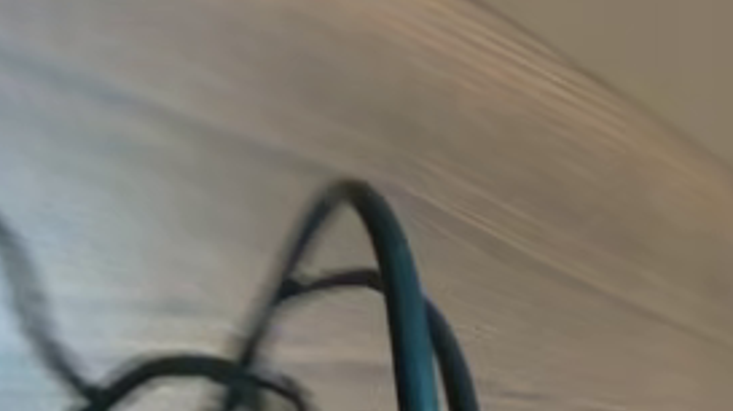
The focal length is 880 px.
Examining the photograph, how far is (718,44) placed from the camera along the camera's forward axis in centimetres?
62.3

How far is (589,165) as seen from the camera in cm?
65.4

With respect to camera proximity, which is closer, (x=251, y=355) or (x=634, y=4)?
(x=251, y=355)

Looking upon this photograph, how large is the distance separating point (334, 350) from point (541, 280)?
183mm

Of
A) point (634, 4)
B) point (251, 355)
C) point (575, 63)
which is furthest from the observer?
point (575, 63)

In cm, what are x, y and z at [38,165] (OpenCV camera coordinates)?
(-14.1, -1.6, 39.8)

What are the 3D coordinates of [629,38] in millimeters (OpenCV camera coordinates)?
(192, -120, 632)

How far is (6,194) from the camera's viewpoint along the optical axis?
38.6 cm

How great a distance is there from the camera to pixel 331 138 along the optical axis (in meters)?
0.503

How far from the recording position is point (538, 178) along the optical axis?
612mm

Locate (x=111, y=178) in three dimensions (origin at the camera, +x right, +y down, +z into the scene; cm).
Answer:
(-11.5, -1.1, 41.7)

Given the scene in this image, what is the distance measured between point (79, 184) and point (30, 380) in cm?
8.9

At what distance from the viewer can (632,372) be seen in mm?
634

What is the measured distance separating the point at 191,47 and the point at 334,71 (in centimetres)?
8.9

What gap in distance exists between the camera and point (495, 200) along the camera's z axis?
57.9 cm

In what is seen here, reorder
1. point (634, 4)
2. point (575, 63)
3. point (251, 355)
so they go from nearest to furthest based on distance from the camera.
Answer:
point (251, 355) < point (634, 4) < point (575, 63)

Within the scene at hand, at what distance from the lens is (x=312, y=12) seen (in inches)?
20.30

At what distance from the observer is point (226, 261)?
44.4cm

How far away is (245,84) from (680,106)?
0.395m

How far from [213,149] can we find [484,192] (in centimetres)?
19.5

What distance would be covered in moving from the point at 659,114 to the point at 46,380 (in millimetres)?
536

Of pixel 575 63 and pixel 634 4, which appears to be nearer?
pixel 634 4
